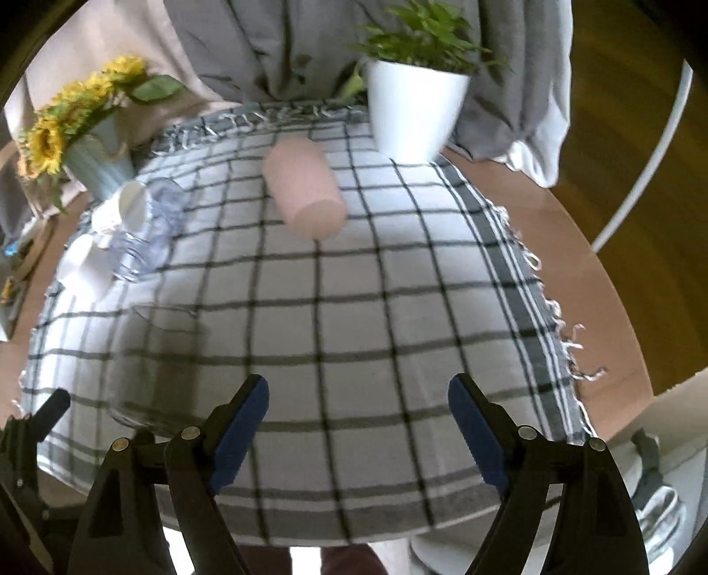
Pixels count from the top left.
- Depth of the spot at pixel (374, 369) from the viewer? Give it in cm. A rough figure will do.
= 20
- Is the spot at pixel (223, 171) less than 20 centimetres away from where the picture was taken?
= no
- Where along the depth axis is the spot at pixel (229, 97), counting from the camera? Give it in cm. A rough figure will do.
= 40
